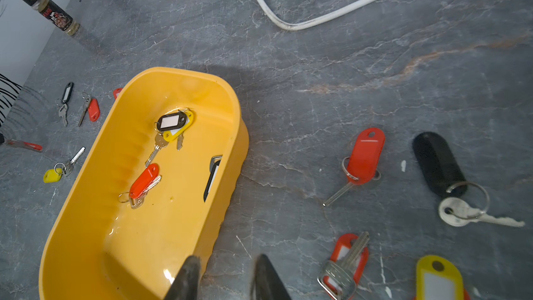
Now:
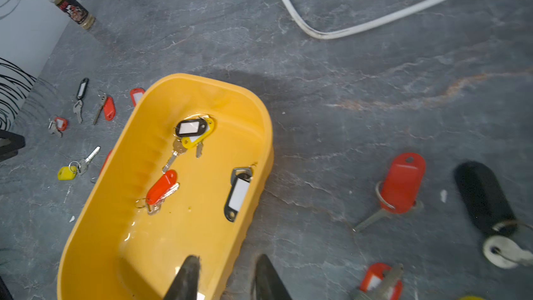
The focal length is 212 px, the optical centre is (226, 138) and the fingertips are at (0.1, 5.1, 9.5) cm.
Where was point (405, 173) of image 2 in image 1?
[367, 147]
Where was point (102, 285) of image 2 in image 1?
[86, 280]
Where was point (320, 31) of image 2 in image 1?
[289, 23]
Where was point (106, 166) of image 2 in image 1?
[86, 162]
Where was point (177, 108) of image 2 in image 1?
[158, 103]
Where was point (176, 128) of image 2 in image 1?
[158, 123]
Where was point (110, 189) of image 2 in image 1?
[91, 185]
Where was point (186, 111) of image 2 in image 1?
[166, 105]
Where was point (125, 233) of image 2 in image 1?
[109, 228]
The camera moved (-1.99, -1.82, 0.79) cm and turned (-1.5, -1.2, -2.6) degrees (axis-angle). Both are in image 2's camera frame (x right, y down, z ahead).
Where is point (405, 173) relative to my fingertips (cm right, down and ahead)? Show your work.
Match in image 1: (367, 147)
Lens distortion: small
Corrected for the turn = (367, 147) rotated by (1.5, 1.2, 2.6) degrees = (373, 148)
Shift in x = 373 - 405 = -32 px
Pixels from centre = 373 - 226 = 147 px
Depth = (focal length * move right - pixels from centre * move ahead) / shift = (212 * (-1.99) - 147 * 0.79) / (-32) = (-421.88 - 116.13) / (-32) = -538.01 / (-32) = 16.8 cm
Right of the camera ≈ 14.2 cm
Down from the camera ≈ 2.6 cm
Offset = (right, down, depth) - fingertips = (14.2, 2.6, 16.8) - (0.1, 5.1, 9.5) = (14.1, -2.5, 7.3) cm
Would closing now pinch that exact spot? no
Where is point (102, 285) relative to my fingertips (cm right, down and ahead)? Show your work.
Match in image 1: (86, 280)
Lens distortion: small
Corrected for the turn = (86, 280) rotated by (1.5, 1.2, 2.6) degrees = (89, 264)
Shift in y = 264 - 285 = -21 px
Pixels from centre = 264 - 138 = 126 px
Depth = (focal length * move down - pixels from centre * move ahead) / shift = (212 * (-1.82) - 126 * 0.79) / (-21) = (-385.84 - 99.54) / (-21) = -485.38 / (-21) = 23.1 cm
Right of the camera ≈ -13.5 cm
Down from the camera ≈ 14.9 cm
Offset = (right, down, depth) - fingertips = (-13.5, 14.9, 23.1) - (0.1, 5.1, 9.5) = (-13.6, 9.8, 13.6) cm
Would closing now pinch that exact spot? no
